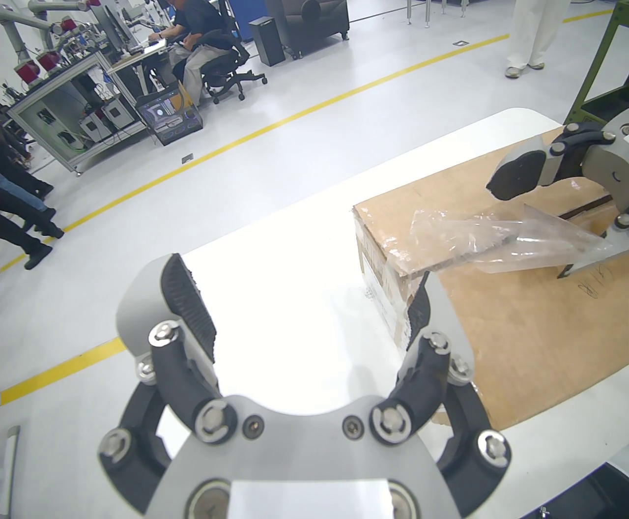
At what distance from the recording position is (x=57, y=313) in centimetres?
149.7

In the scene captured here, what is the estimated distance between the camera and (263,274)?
1.542 ft

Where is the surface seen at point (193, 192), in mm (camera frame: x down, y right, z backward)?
(-581, -922, -1918)

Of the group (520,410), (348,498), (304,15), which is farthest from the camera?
(304,15)

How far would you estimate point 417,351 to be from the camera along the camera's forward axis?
8.2cm

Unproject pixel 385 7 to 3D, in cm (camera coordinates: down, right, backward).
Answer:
(-418.3, 131.2, -351.4)

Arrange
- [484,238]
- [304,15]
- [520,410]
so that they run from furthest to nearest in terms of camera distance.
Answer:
[304,15]
[484,238]
[520,410]

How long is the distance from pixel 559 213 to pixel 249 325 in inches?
17.15

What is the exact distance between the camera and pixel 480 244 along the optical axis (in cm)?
20.6

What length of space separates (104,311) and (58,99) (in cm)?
273.7

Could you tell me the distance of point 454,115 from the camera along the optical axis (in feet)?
5.472

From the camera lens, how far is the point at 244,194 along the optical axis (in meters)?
1.736

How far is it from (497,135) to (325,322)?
0.571 meters

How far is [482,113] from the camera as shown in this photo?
161.0 centimetres

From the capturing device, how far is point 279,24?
9.551ft

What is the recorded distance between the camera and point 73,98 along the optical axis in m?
2.433

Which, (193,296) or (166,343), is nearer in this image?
(166,343)

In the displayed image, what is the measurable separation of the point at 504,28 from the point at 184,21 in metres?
3.695

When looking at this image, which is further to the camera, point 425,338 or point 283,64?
point 283,64

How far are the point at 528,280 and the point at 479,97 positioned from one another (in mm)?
2343

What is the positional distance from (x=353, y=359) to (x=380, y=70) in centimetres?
304.9

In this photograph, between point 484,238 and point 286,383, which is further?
point 286,383

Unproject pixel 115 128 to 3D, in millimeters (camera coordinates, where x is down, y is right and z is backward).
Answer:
(-1638, -2322, -2707)
